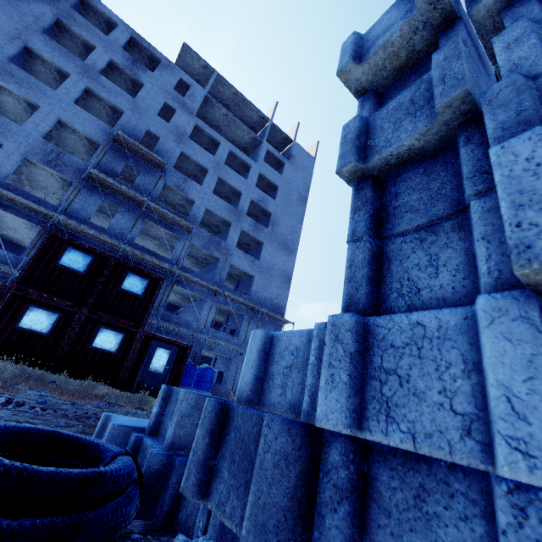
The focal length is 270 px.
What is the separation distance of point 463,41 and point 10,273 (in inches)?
863

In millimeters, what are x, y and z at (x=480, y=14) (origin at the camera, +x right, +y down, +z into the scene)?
(1011, -1235, 1307)

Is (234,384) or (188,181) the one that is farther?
(188,181)

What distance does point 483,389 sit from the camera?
64 cm

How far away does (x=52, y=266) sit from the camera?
35.5 ft

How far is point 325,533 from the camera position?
0.80m

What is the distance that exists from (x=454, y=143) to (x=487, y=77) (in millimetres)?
719

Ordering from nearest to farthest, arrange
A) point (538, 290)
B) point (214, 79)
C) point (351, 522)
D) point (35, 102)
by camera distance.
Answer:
1. point (538, 290)
2. point (351, 522)
3. point (35, 102)
4. point (214, 79)

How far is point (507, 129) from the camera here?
2.65 feet

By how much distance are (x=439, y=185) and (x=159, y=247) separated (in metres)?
28.3

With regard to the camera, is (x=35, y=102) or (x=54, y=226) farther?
(x=35, y=102)

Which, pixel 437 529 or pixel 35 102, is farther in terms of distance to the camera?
pixel 35 102

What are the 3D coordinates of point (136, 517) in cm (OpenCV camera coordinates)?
(-77, 142, 156)

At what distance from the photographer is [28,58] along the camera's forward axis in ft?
68.3

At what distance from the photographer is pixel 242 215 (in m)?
27.7

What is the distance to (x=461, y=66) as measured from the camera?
1.00m

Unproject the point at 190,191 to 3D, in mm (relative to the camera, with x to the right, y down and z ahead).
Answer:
(-7335, -7181, 24578)

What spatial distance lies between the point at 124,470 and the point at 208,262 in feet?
87.3

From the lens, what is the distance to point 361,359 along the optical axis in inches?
35.7

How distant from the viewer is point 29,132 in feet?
59.5

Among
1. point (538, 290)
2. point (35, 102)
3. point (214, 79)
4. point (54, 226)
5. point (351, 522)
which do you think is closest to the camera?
point (538, 290)

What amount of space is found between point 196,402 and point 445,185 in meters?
1.99

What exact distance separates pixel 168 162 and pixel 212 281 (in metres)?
11.3
